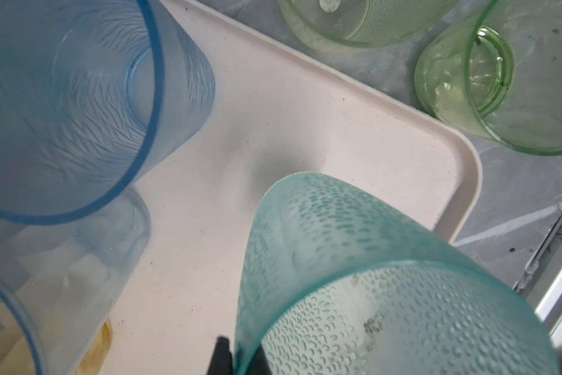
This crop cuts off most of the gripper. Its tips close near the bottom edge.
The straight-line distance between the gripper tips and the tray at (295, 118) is 16.0 cm.
